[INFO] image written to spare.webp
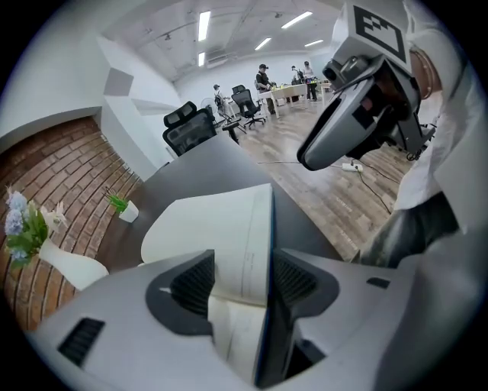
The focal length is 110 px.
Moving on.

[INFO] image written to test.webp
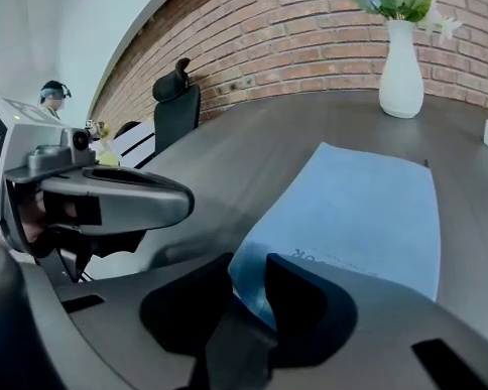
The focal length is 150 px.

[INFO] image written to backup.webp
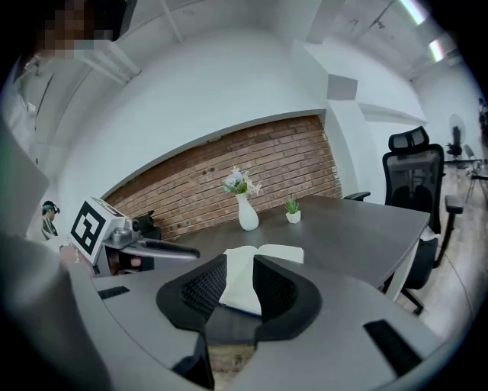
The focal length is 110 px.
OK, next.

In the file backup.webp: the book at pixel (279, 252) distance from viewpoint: 31.9 cm
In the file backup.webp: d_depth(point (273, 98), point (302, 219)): 20.4 cm
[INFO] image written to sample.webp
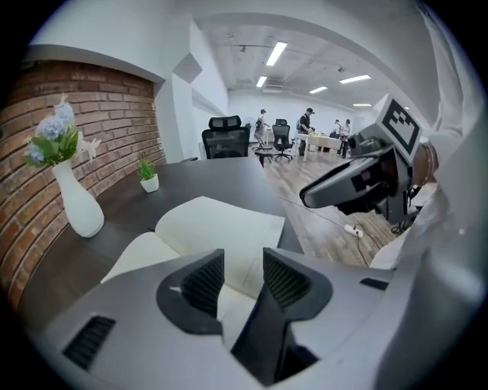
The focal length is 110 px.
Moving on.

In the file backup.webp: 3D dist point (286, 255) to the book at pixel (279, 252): 2.6 cm
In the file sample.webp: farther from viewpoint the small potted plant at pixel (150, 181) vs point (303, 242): Point (303, 242)
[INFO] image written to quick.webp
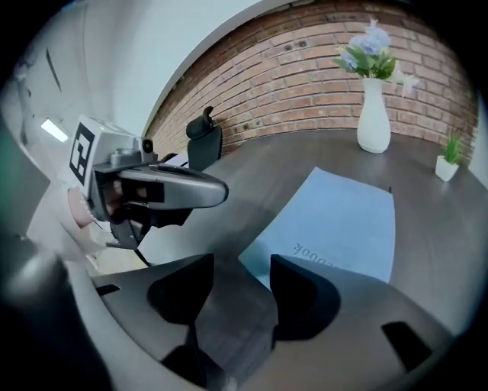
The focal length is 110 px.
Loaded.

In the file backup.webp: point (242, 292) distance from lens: 20.9 cm
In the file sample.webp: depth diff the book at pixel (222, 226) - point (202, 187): -15.5 cm
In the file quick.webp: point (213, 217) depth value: 23.2 cm
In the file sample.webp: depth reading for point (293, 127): 457.1 cm
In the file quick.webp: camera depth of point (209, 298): 11.3 cm
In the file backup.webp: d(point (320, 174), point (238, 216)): 79.7 cm
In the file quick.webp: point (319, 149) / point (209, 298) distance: 45.1 cm
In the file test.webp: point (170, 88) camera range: 59.3 cm
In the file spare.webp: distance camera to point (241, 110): 261.8 cm
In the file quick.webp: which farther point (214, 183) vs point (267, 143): Point (267, 143)
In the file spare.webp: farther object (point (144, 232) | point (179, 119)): Point (179, 119)
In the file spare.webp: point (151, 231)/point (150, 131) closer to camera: Point (151, 231)
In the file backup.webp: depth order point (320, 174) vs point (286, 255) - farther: Point (320, 174)
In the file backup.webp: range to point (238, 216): 92.7 cm
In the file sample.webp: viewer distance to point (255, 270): 12.8 cm
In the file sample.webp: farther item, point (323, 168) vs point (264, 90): Point (264, 90)
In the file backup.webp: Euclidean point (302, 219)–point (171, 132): 107.0 cm
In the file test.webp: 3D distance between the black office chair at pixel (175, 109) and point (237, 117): 37.6 cm
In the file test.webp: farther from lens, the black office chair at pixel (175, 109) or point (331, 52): The black office chair at pixel (175, 109)
